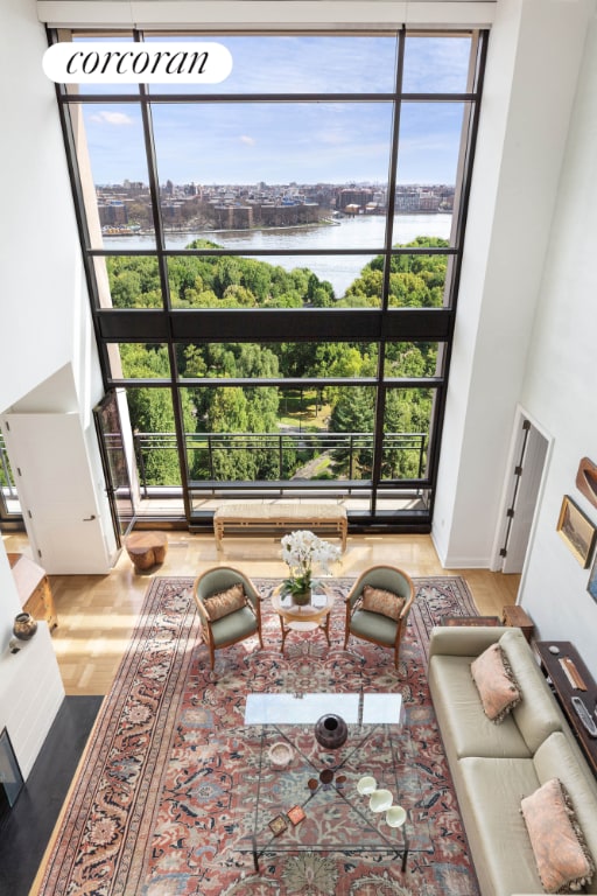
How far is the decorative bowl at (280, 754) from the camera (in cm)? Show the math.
Endpoints: (280, 741), (280, 769)
Physical size ≈ 21.6 cm
Apparent size = 769 - 741 = 28 px
Focal length ≈ 580 px
Distance = focal length * physical size / apparent size = 580 * 21.6 / 28 = 447.4 cm
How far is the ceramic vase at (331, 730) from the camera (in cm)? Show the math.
Endpoints: (331, 714), (331, 750)
Physical size ≈ 27.3 cm
Apparent size = 750 - 714 = 36 px
Distance = focal length * physical size / apparent size = 580 * 27.3 / 36 = 439.8 cm
